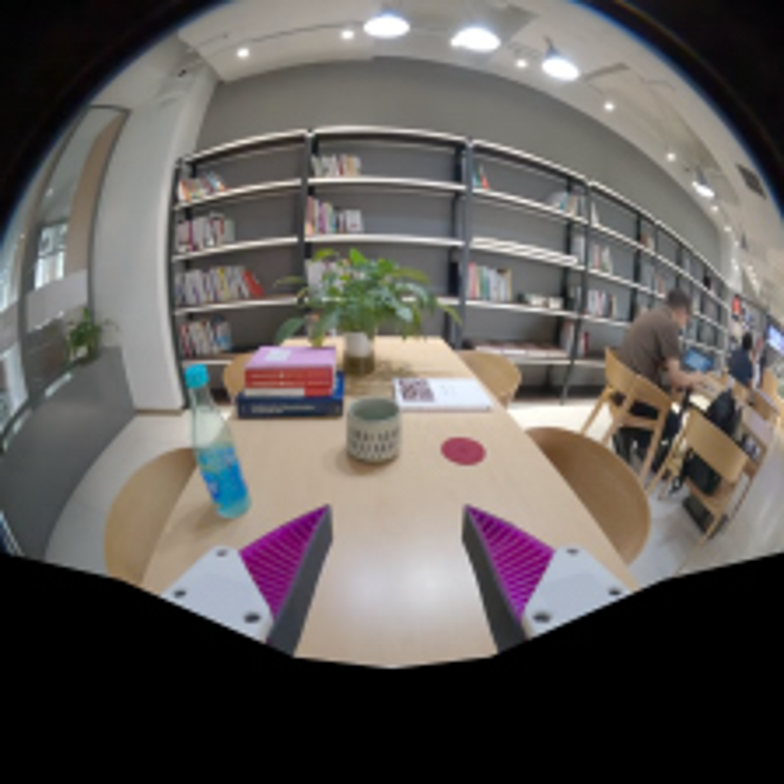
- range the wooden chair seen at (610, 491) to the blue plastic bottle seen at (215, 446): 0.77m
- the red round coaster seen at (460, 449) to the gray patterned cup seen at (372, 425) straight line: 0.19m
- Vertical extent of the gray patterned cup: 0.09m
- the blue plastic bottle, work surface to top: 0.22m
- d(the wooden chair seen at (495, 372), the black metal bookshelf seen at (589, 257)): 1.81m
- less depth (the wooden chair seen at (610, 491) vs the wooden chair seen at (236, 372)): The wooden chair seen at (610, 491)
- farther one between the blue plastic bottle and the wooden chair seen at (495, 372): The wooden chair
